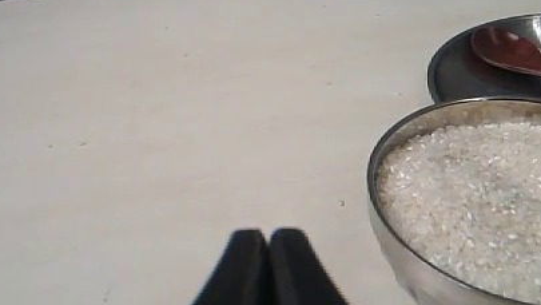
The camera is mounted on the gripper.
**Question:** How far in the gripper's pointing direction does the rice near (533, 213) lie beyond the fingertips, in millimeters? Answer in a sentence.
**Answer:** The forward offset of the rice near (533, 213) from the gripper's fingertips along the gripper's pointing direction is 150 mm.

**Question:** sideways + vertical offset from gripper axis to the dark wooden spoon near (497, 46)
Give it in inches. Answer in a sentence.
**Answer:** In the tool frame, pointing the fingers straight at the dark wooden spoon near (497, 46) calls for a shift of 7.0 in to the right and 2.4 in down.

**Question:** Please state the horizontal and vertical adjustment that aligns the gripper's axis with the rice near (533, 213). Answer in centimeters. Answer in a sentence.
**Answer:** The in-plane displacement from the gripper axis to the rice near (533, 213) amounts to 11.7 cm to the right and 7.3 cm down.

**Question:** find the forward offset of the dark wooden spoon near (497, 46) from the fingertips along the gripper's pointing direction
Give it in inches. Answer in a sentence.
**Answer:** Only counting the approach direction, the dark wooden spoon near (497, 46) is forward of the fingertip plane by 14.9 in.

